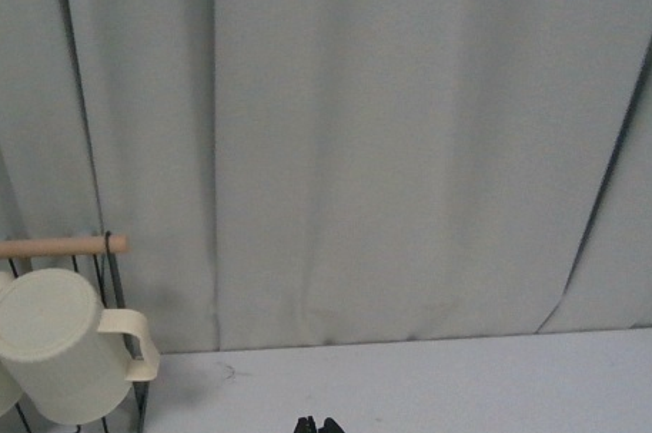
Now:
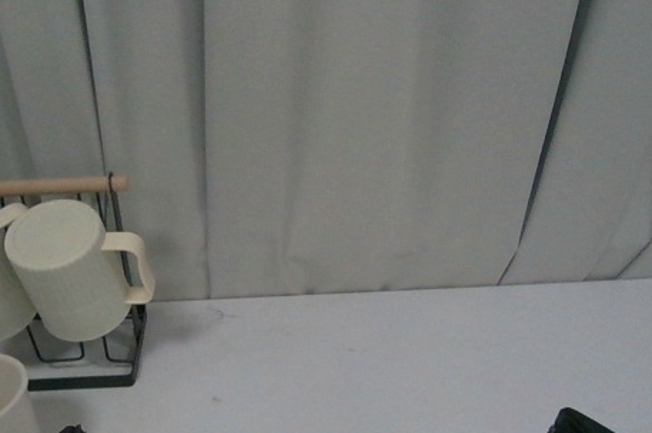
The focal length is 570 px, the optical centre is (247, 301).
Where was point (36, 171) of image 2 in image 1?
[24, 221]
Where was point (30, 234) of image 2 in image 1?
[14, 314]
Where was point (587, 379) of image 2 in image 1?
out of view
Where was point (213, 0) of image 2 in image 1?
[226, 34]
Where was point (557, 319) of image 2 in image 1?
[606, 378]
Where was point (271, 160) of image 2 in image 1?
[291, 208]
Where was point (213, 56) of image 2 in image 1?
[225, 96]
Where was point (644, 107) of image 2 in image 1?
out of view
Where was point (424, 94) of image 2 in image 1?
[467, 136]
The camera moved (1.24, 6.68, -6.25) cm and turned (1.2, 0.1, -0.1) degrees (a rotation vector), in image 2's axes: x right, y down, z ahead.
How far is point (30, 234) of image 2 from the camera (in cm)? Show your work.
Same point in image 1: (14, 314)
Lens distortion: small
Without the rotation = (14, 314) rotated by (-1.2, -0.1, 0.1) degrees = (13, 326)
Parallax in y = 326 - 234 = 92 px
Pixels from centre = 326 - 301 = 25 px
Depth = (focal length · move down - pixels from centre · move ahead) / parallax = (570 · 6.68 - 25 · (-6.25)) / 92 = (3807.6 - (-156.25)) / 92 = 3963.85 / 92 = 43.1 cm
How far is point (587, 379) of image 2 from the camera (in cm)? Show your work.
Same point in image 1: out of view, so can't triangulate
Depth by eye ≈ 51.8 cm
